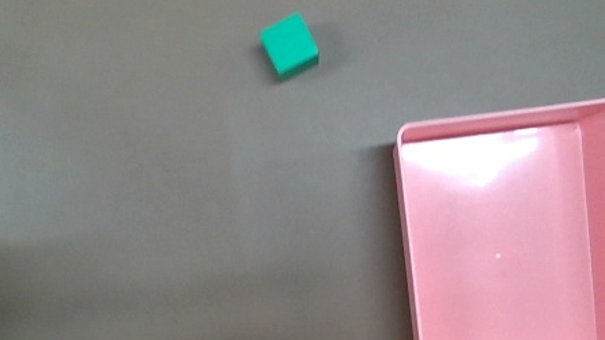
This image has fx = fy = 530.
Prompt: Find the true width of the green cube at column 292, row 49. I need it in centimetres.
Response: 5.2cm

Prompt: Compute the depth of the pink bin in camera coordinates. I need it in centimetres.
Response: 62.5cm

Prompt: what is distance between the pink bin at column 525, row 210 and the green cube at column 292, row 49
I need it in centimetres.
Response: 32.9cm

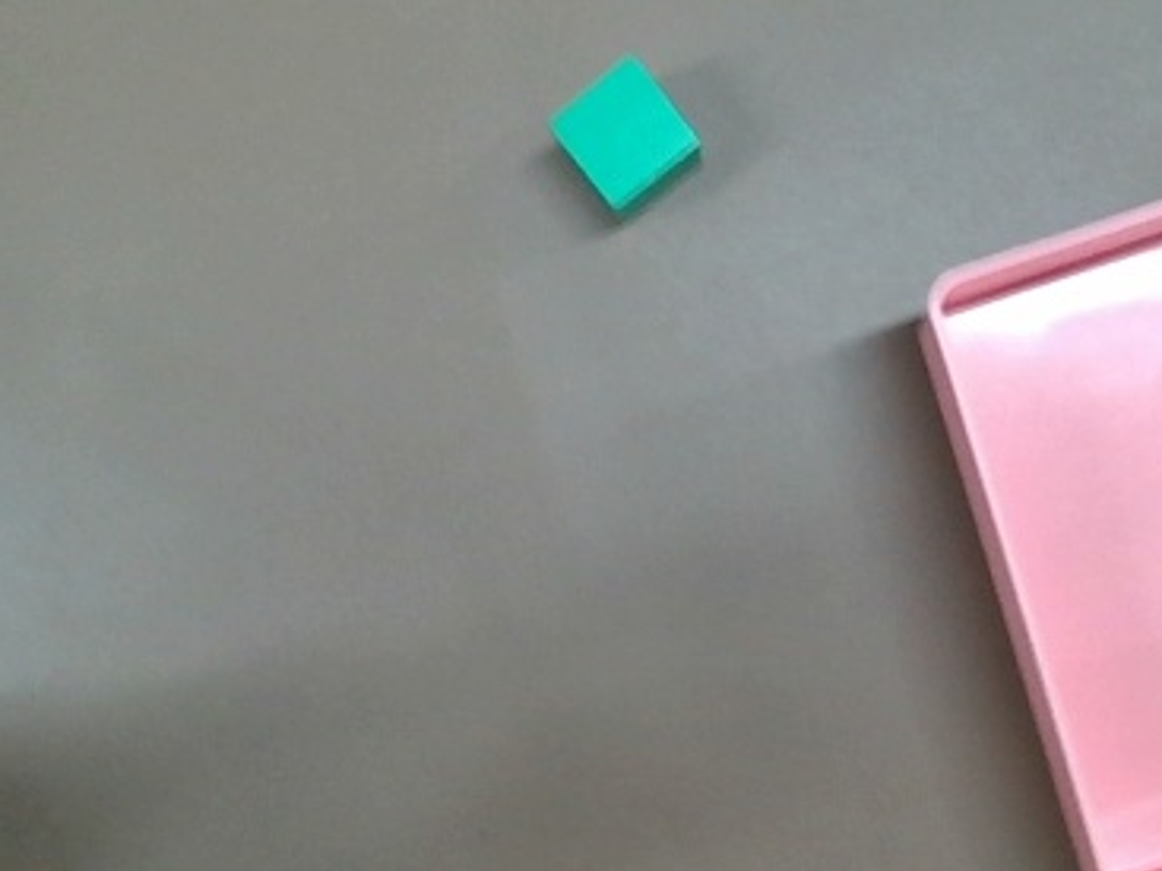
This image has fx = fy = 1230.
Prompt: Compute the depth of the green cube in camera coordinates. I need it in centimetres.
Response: 55.4cm

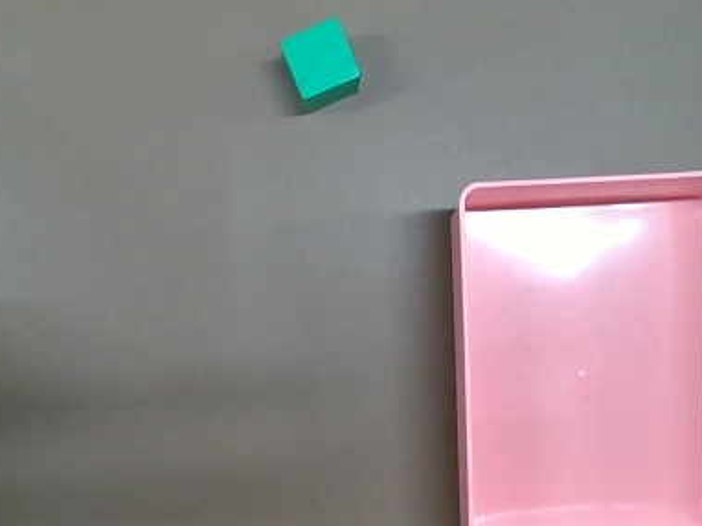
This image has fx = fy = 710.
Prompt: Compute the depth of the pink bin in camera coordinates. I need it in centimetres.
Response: 62.0cm

